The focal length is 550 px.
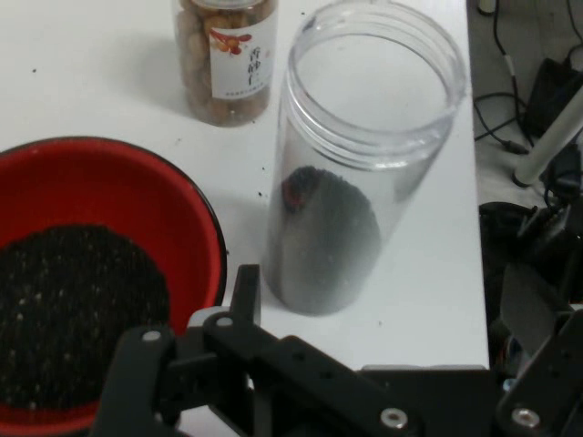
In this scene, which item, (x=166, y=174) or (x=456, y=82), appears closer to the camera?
(x=456, y=82)

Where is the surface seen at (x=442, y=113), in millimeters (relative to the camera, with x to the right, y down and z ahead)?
(52, -36, 190)

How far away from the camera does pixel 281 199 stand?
0.817ft

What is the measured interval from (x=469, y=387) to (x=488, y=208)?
804 millimetres

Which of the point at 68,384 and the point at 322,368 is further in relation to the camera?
the point at 68,384

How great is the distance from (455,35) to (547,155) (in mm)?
616

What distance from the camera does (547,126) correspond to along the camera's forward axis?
43.19 inches

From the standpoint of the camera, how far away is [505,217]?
84.4cm

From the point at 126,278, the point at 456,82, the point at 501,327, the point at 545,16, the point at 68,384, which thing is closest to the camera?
the point at 456,82

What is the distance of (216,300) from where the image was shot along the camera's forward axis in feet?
0.872

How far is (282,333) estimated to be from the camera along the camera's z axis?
0.323 metres

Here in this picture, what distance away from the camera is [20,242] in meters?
0.317

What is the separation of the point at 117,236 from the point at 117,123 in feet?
0.303

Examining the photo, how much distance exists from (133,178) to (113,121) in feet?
0.304

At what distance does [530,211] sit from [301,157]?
0.724m

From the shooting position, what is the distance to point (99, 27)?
0.421 metres

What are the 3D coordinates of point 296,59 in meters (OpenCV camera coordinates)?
(0.002, -0.054, 0.187)

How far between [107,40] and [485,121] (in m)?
0.893

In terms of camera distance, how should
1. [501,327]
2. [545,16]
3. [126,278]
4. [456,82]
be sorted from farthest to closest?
[545,16] → [501,327] → [126,278] → [456,82]

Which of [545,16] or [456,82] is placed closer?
[456,82]

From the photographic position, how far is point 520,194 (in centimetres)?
105.5

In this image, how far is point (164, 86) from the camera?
0.400 metres

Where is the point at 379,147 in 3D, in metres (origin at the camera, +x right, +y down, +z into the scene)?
(0.030, -0.024, 0.186)
